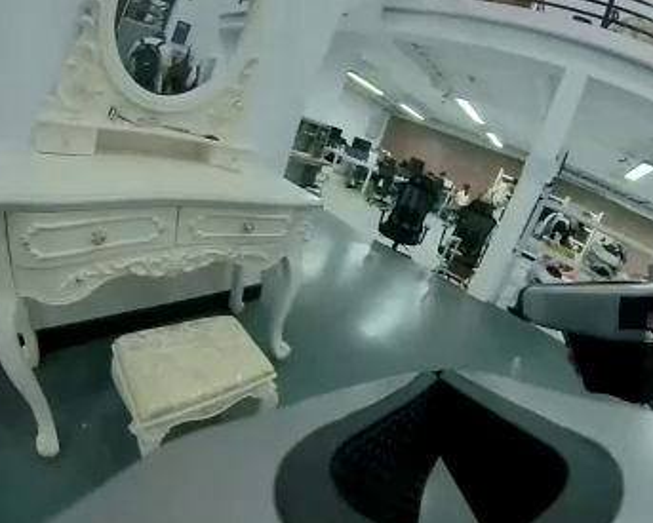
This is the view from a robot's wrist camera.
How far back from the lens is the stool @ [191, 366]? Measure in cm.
71.5 cm
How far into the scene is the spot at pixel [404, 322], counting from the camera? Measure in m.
1.935 m
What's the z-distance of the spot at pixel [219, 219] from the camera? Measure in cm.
85.1 cm
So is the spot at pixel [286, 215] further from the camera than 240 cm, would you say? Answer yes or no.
no
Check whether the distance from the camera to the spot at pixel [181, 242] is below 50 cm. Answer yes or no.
no
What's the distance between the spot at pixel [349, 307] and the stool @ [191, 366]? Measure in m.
1.328 m
